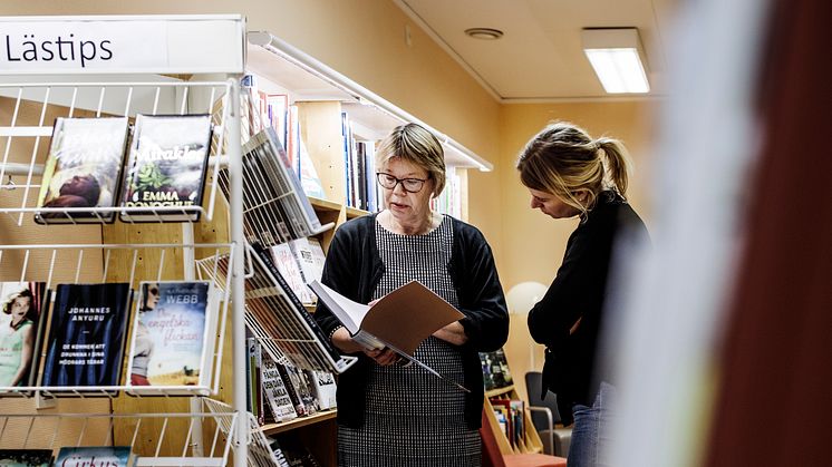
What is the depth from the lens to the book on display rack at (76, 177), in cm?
146.5
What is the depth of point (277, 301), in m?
1.757
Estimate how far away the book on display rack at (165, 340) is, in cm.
143.8
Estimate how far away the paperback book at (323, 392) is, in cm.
297.1
